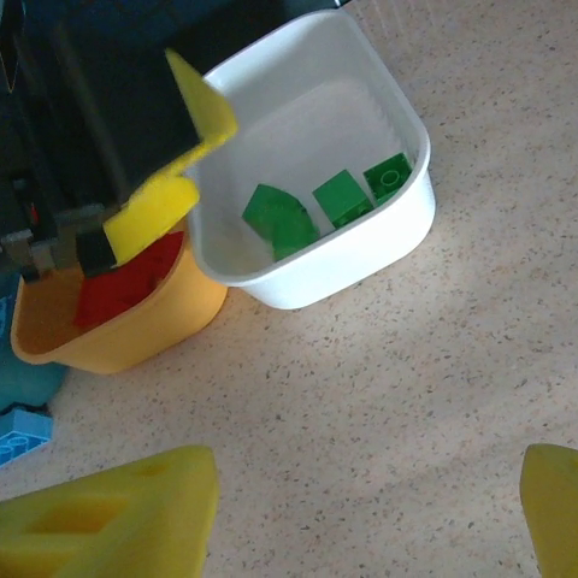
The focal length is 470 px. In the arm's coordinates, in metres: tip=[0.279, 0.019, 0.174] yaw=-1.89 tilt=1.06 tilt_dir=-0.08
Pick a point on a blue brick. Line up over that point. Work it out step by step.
Blue brick: at (17, 432)
Spot straight below the gripper: (502, 533)
Offset right in the image ≈ -0.339 m
Offset up in the image ≈ 0.076 m
Image right, in the arm's axes = (cos(yaw), sin(yaw)) = (cos(-1.89), sin(-1.89)) = (-0.314, -0.949)
Image up, in the arm's axes = (-sin(yaw), cos(yaw)) = (0.949, -0.314)
Move = offset right × image right + offset up × image up = -0.339 × (-0.314, -0.949) + 0.076 × (0.949, -0.314) = (0.179, 0.298) m
Goal = tip + move = (0.279, 0.019) + (0.179, 0.298) = (0.458, 0.317) m
Length of the move = √(0.179² + 0.298²) = 0.348 m
Already lined up (within 0.02 m)? 0.348 ≥ 0.02, so no
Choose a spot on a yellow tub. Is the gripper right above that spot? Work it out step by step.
Yellow tub: at (186, 301)
Spot straight below the gripper: (502, 533)
Offset right in the image ≈ -0.182 m
Offset up in the image ≈ 0.146 m
Image right, in the arm's axes = (cos(yaw), sin(yaw)) = (cos(-1.89), sin(-1.89)) = (-0.314, -0.949)
Image up, in the arm's axes = (-sin(yaw), cos(yaw)) = (0.949, -0.314)
Move = offset right × image right + offset up × image up = -0.182 × (-0.314, -0.949) + 0.146 × (0.949, -0.314) = (0.196, 0.127) m
Goal = tip + move = (0.279, 0.019) + (0.196, 0.127) = (0.475, 0.146) m
Length of the move = √(0.196² + 0.127²) = 0.234 m
Lined up (within 0.02 m)? 0.234 ≥ 0.02, so no
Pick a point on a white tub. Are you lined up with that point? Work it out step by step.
White tub: at (319, 107)
Spot straight below the gripper: (502, 533)
Offset right in the image ≈ -0.103 m
Offset up in the image ≈ 0.347 m
Image right, in the arm's axes = (cos(yaw), sin(yaw)) = (cos(-1.89), sin(-1.89)) = (-0.314, -0.949)
Image up, in the arm's axes = (-sin(yaw), cos(yaw)) = (0.949, -0.314)
Move = offset right × image right + offset up × image up = -0.103 × (-0.314, -0.949) + 0.347 × (0.949, -0.314) = (0.362, -0.011) m
Goal = tip + move = (0.279, 0.019) + (0.362, -0.011) = (0.641, 0.008) m
Length of the move = √(0.362² + (-0.011)²) = 0.362 m
Lined up (within 0.02 m)? 0.362 ≥ 0.02, so no
